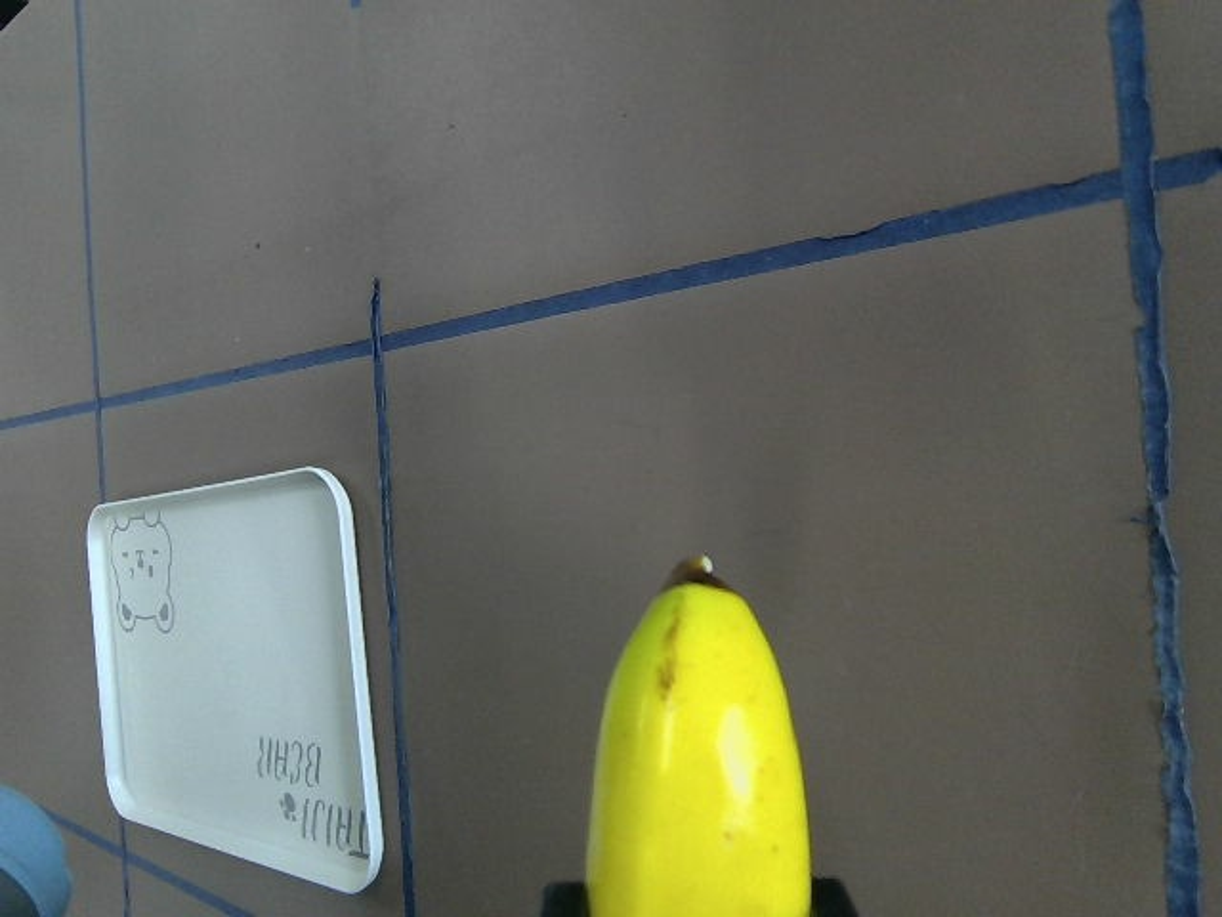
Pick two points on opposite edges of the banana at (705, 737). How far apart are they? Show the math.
True size: about 3.3 cm
Edges: (600, 737), (795, 737)
Size in the image = 795 - 600 = 195 px
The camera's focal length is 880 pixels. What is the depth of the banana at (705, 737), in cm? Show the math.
Depth = focal length * true size / size in the image = 880 * 3.3 / 195 = 14.9 cm
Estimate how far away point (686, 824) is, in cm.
13.6
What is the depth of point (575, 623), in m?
0.445
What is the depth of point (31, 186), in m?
0.869
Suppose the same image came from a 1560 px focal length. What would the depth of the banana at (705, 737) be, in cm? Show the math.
Depth = focal length * true size / size in the image = 1560 * 3.3 / 195 = 26.4 cm
